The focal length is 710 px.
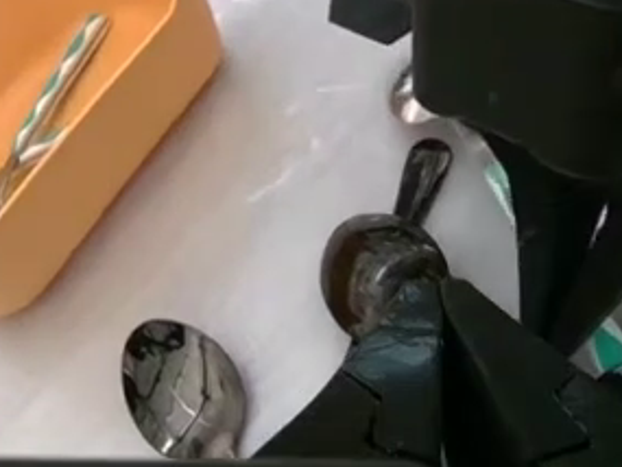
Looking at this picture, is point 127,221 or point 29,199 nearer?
point 29,199

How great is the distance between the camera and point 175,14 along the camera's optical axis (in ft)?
1.00

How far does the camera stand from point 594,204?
192 millimetres

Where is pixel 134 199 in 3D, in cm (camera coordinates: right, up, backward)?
(-8.0, 1.6, -33.0)

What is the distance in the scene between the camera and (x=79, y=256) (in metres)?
0.32

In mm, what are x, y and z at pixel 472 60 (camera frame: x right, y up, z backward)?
(28, 29, -117)

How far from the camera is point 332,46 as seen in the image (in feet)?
1.11

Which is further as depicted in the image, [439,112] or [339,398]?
[439,112]

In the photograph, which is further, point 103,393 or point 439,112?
point 103,393

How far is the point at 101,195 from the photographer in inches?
12.44

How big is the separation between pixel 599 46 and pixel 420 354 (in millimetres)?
55

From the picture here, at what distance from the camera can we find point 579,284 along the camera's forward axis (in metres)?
0.19

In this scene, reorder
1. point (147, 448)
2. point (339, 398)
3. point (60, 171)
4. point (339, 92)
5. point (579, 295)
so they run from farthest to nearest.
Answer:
point (339, 92) → point (60, 171) → point (147, 448) → point (579, 295) → point (339, 398)

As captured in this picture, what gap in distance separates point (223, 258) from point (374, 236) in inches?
2.66

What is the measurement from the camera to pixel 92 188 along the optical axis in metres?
0.31

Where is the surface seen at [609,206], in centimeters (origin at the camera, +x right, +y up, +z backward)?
(7.7, 0.7, -17.8)

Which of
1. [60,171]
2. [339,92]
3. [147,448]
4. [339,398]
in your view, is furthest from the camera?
[339,92]

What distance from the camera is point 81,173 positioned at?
30.0cm

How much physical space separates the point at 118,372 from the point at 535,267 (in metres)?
0.17

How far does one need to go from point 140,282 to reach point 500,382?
24.9cm

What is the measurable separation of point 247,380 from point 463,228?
96 millimetres

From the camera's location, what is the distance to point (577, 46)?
10.2 cm

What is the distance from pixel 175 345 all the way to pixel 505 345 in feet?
0.64
